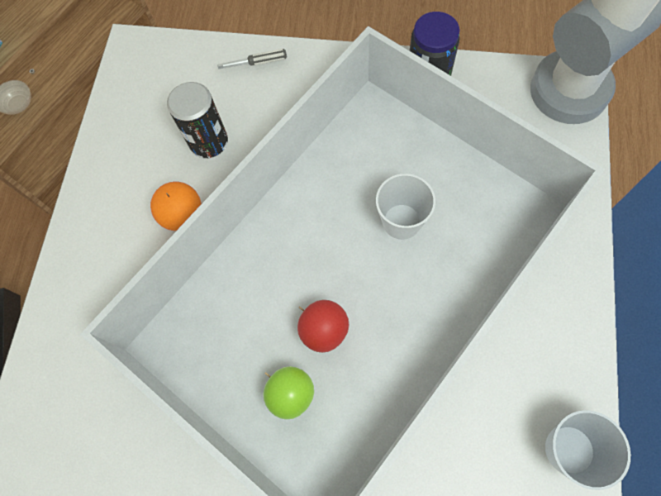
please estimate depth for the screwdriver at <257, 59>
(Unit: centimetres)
98.5 centimetres
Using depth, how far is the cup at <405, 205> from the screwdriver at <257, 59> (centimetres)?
36.6 centimetres
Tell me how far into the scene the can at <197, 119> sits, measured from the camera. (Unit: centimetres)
83.6 centimetres
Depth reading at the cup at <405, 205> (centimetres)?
89.0 centimetres
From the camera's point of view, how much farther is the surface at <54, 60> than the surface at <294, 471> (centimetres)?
89.9 centimetres
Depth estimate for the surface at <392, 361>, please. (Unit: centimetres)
81.4 centimetres
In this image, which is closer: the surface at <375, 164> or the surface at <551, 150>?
the surface at <551, 150>
